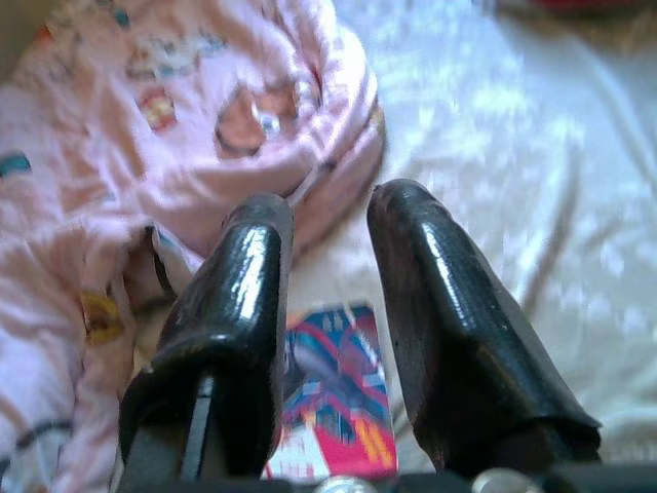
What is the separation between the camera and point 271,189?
444 millimetres

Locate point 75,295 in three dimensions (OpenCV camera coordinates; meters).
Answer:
(-0.245, 0.051, 0.400)

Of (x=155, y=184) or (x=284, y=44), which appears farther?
(x=284, y=44)

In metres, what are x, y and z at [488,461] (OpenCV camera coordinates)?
(0.029, 0.039, 0.073)

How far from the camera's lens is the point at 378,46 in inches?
28.86

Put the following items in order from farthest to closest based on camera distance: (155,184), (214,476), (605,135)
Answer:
(605,135) → (155,184) → (214,476)

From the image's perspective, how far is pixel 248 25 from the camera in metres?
0.779

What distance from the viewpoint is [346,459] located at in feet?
1.027

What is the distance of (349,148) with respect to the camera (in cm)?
50.0

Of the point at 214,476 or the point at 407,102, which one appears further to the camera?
the point at 407,102

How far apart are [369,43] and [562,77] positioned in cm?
32.8

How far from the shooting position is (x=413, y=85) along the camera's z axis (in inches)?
25.34

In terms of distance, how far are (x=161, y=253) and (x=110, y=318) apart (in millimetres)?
84

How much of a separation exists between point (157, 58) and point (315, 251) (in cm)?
57.0

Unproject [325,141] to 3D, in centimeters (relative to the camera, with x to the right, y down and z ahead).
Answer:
(0.0, -12.3, 49.0)

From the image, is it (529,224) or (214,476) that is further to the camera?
(529,224)

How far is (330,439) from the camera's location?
32.6 cm

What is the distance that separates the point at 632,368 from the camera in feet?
1.111

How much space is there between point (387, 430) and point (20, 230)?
51.3cm

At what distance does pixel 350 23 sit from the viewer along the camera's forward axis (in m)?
0.800

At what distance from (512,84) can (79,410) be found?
677 mm

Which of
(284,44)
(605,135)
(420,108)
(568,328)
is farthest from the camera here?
(284,44)
